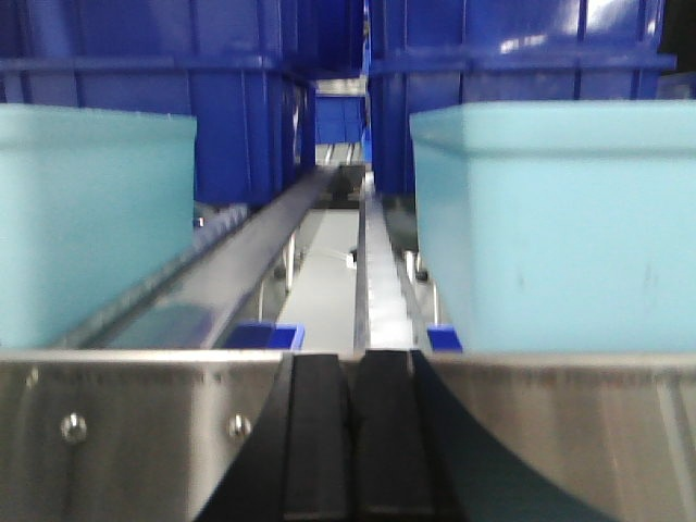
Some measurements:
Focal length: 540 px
Operator: Which is nearer to the camera, would you say: point <581, 370> or point <106, 228>?
Robot: point <581, 370>
Operator: Which is nearer to the camera, would you say: point <502, 438> or point <543, 74>?
Robot: point <502, 438>
Operator: How far away does point <595, 116> sit from the point where this was shot?
Robot: 22.3cm
Operator: How far off is point <576, 152> from whoever took this picture?
Robot: 22.9cm
Operator: depth from camera for point <125, 395>
Robot: 21.6cm
